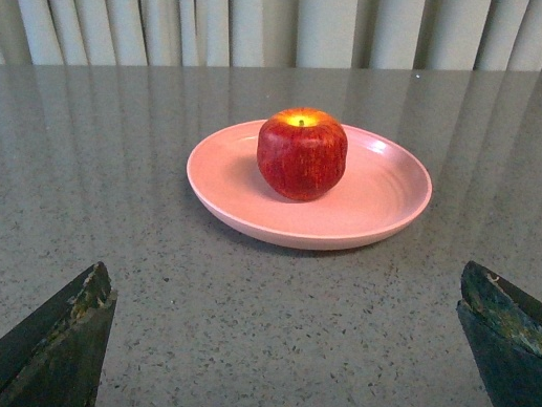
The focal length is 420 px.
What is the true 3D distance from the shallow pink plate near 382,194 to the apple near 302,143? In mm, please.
95 mm
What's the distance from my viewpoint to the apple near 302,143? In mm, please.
302 mm
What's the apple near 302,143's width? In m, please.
0.068 m
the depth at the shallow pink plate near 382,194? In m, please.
0.349 m
